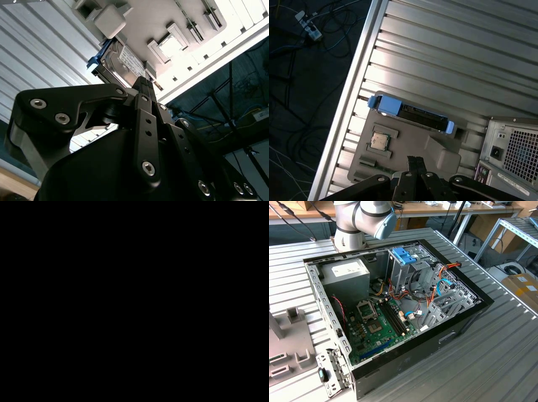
**The processor chip at pixel (380, 141) and the grey fixture plate at pixel (412, 146): distance in metres? Leave out the unit.**
0.072

**Is the camera closer to the floor at pixel (307, 50) than to point (494, 51)?**
Nope.

**How far from the camera would you say the processor chip at pixel (380, 141) is in metres? Leave out the unit.**
0.352

